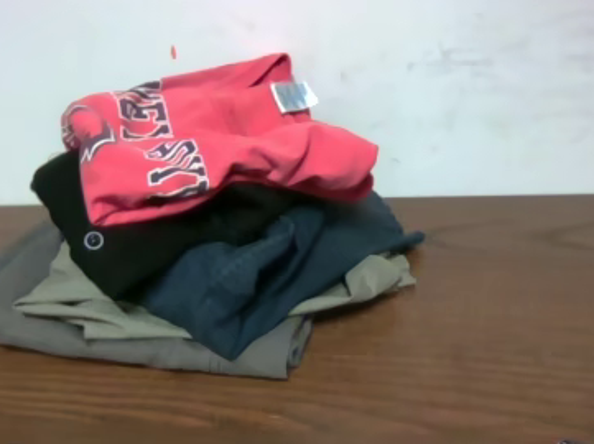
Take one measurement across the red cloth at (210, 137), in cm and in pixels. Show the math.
Actual size ≈ 17.7 cm
Opposite edges: (79, 151), (331, 125)
Size in pixels = √((331 - 79)² + (151 - 125)²) = 253 px
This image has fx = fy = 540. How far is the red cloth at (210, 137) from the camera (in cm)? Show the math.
Depth = focal length · actual size / size in pixels = 540 · 17.7 / 253 = 37.8 cm
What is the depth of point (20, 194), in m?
0.653
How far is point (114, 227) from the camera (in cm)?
35.6
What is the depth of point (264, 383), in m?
0.356
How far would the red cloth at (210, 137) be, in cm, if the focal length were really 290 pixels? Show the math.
Depth = focal length · actual size / size in pixels = 290 · 17.7 / 253 = 20.3 cm
